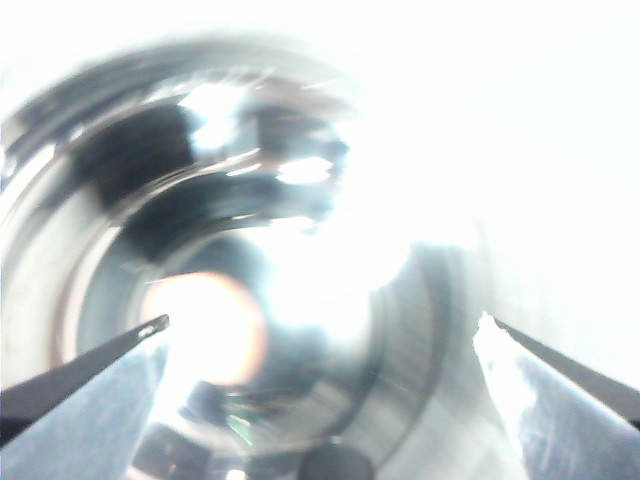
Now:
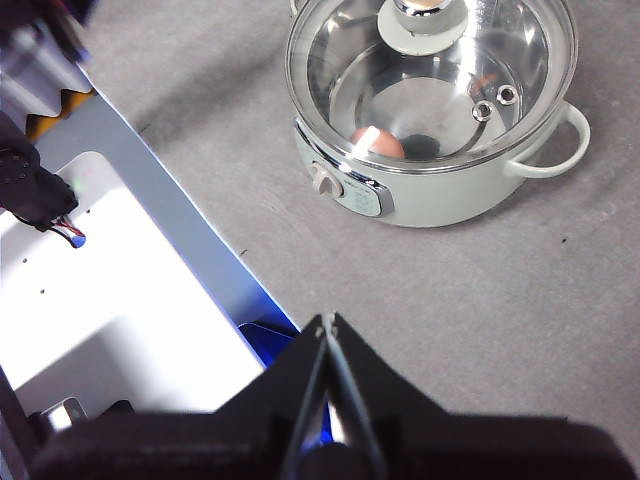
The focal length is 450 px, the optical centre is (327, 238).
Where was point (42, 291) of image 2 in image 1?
out of view
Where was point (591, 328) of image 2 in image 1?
out of view
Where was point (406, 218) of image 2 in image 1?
out of view
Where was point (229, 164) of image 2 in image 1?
out of view
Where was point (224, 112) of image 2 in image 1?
out of view
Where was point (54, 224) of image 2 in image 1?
out of view
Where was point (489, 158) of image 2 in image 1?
out of view
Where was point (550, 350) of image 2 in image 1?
out of view
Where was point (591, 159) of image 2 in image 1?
hidden
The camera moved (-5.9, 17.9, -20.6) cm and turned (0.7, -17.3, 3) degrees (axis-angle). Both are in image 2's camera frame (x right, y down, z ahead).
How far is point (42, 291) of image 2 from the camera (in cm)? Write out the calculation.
In image 1: out of view, so can't triangulate
Depth ≈ 51.0 cm
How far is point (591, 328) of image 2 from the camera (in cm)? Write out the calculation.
In image 1: out of view, so can't triangulate
Depth ≈ 41.4 cm
